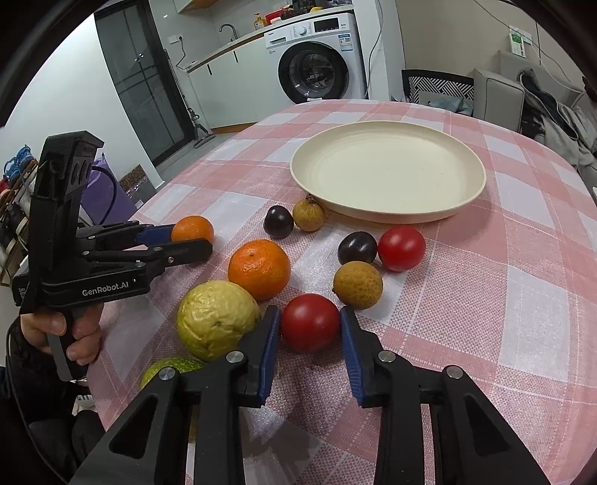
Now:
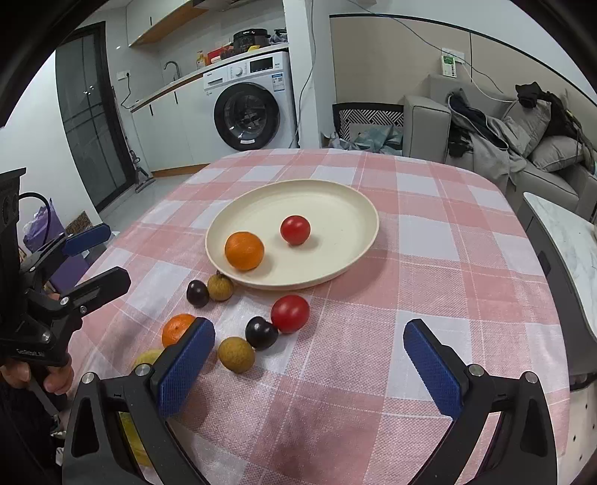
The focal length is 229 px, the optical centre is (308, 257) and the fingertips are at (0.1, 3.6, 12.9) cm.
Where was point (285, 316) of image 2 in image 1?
[397, 250]
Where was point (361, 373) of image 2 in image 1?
[474, 333]
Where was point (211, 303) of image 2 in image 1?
[295, 234]
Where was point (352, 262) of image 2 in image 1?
[463, 203]
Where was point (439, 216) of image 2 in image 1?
[531, 182]
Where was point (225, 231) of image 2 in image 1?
[313, 160]
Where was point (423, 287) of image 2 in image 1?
[527, 246]
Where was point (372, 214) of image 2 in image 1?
[476, 162]
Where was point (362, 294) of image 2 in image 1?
[472, 242]
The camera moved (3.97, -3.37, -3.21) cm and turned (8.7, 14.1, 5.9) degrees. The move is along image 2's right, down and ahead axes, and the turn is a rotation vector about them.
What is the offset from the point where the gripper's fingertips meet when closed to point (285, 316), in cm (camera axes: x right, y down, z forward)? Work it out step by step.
In image 1: (397, 250)
Lens distortion: too large to triangulate
Estimated depth ≈ 17.2 cm
Right of the camera ≈ -1.7 cm
Down from the camera ≈ 4.6 cm
From the fingertips = (right, down, depth) - fingertips = (-1.7, 4.6, 17.2) - (0.1, 3.6, 12.9) = (-1.8, 1.0, 4.3) cm
If I closed now, would that point be between the fingertips? no
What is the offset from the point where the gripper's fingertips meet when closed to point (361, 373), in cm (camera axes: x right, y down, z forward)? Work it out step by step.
In image 1: (474, 333)
Lens distortion: too large to triangulate
Estimated depth ≈ 15.3 cm
Right of the camera ≈ 4.0 cm
Down from the camera ≈ 8.7 cm
From the fingertips = (right, down, depth) - fingertips = (4.0, 8.7, 15.3) - (0.1, 3.6, 12.9) = (3.9, 5.1, 2.4) cm
If I closed now, would that point be between the fingertips? no
